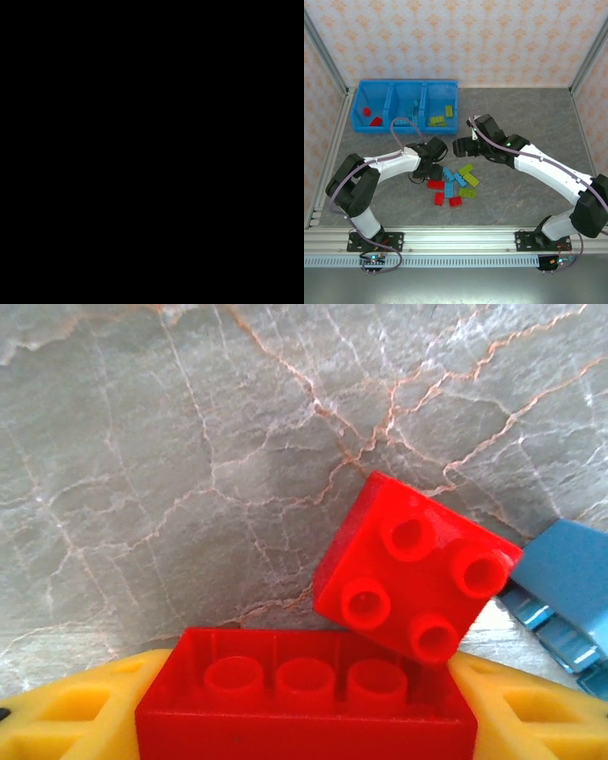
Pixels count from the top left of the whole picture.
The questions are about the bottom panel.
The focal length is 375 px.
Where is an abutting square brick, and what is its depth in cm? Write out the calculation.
Location: (413, 580)
Edges: (375, 640), (448, 509)
Apparent span = √((448 − 375)² + (640 − 509)²) = 150 px
Real span ≈ 2.9 cm
Distance from the camera = focal length × real span ÷ apparent span = 375 × 2.9 ÷ 150 = 7.2 cm
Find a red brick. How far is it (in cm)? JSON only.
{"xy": [304, 685], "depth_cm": 7.8}
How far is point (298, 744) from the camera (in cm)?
6.7
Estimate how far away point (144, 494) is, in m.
0.092
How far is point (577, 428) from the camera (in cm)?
8.5
